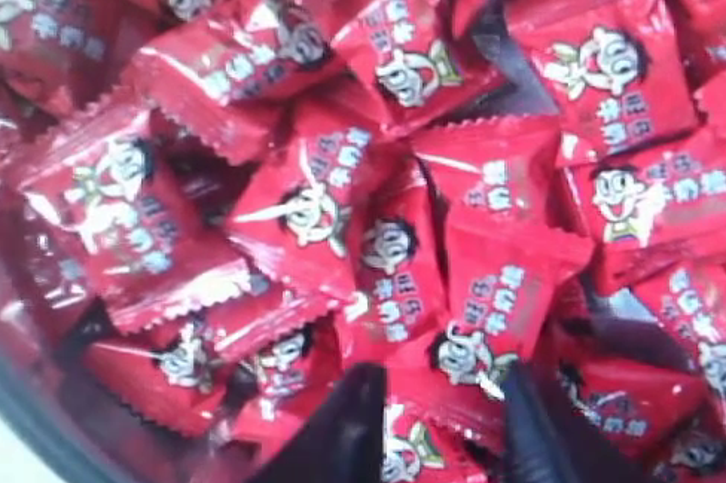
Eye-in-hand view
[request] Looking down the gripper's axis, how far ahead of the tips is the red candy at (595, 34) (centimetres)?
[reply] 3.2cm
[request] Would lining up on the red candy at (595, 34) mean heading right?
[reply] yep
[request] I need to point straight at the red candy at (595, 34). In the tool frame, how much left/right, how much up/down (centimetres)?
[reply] right: 2.7cm, up: 5.7cm
